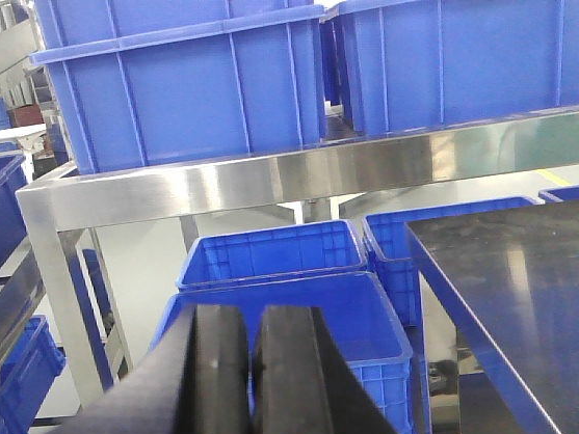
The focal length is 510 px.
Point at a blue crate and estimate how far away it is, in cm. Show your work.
Location: (238, 82)
Opposite edges: (64, 117), (322, 73)
Apparent span = √((322 - 64)² + (117 - 73)²) = 262 px
True span ≈ 32.1 cm
Distance = focal length · true span / apparent span = 510 · 32.1 / 262 = 62.5 cm
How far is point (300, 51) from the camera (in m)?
0.598
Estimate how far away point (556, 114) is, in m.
0.553
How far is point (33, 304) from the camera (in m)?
1.074
